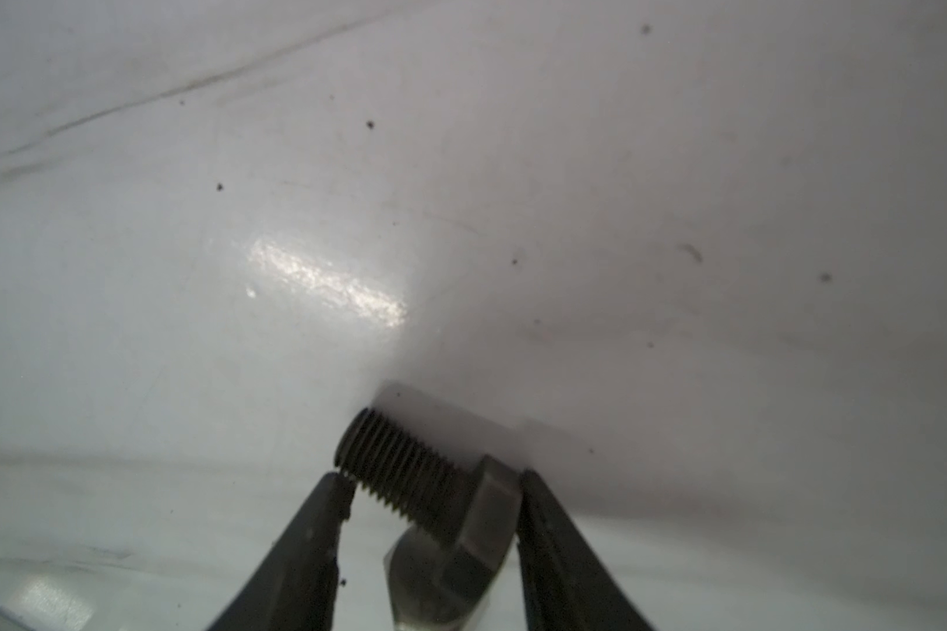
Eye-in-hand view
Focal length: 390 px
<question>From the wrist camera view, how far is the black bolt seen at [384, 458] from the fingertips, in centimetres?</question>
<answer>About 1.4 cm straight-line.</answer>
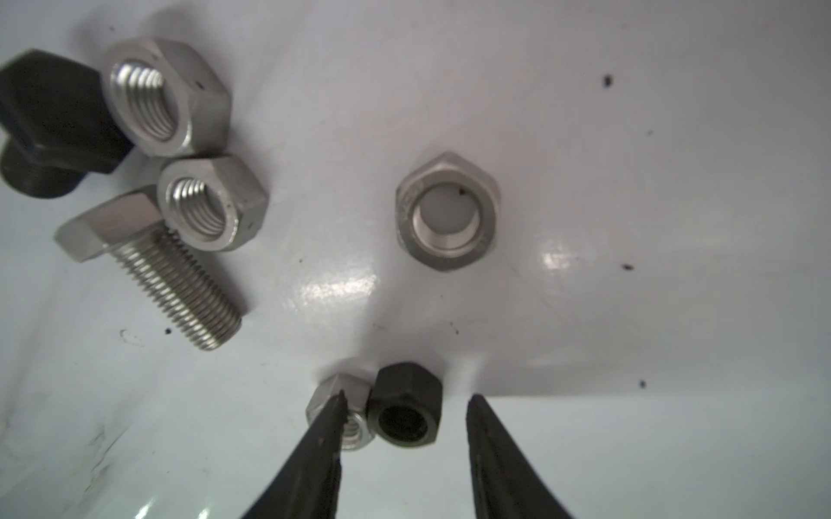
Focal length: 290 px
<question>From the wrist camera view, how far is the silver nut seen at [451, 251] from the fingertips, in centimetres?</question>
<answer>About 5.6 cm straight-line.</answer>
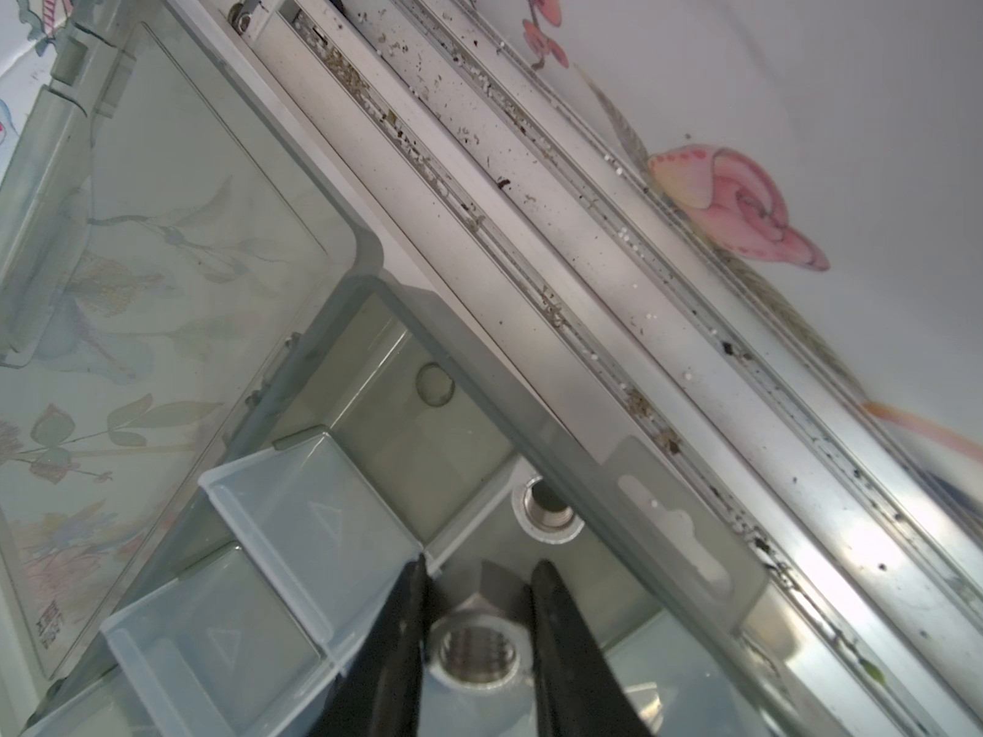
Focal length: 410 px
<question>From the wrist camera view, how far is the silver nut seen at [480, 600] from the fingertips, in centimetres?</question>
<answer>About 1.7 cm straight-line.</answer>
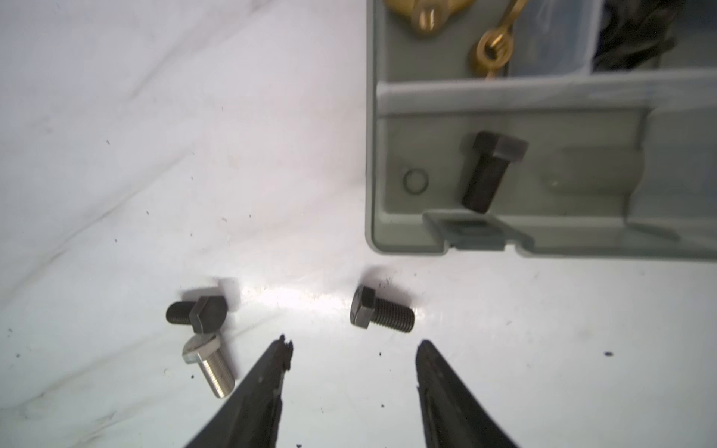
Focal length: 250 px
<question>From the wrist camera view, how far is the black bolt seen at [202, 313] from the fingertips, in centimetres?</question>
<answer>About 12.7 cm straight-line.</answer>
